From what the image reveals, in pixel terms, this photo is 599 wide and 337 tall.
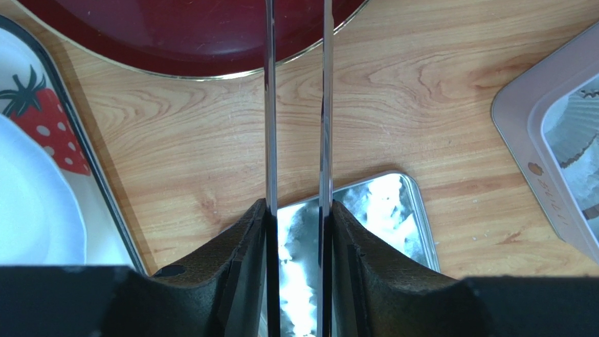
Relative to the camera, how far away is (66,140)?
0.26 m

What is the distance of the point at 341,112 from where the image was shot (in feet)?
0.87

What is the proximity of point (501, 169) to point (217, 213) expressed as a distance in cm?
25.2

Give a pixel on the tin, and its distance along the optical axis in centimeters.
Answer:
[518, 125], 23.6 centimeters

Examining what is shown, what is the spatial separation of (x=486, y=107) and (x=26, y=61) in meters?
0.35

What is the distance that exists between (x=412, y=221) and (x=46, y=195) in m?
0.29

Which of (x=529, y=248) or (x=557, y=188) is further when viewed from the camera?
(x=529, y=248)

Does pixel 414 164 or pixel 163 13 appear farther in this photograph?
pixel 414 164

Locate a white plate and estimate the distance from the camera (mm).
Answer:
(7, 194), 266 mm

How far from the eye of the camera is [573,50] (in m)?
0.24

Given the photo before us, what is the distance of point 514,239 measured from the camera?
315 mm

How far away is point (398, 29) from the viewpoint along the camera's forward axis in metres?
0.24

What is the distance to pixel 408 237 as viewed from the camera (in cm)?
30.7

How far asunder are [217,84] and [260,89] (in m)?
0.03

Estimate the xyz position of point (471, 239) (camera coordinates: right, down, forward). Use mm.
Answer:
(163, 67, 313)

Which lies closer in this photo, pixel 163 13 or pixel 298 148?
pixel 163 13

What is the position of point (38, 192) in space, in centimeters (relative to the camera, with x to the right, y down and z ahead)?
(-19.0, 1.7, 23.9)

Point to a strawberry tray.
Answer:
(38,120)

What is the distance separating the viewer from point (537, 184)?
27.3 centimetres

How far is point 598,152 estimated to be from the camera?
256 mm
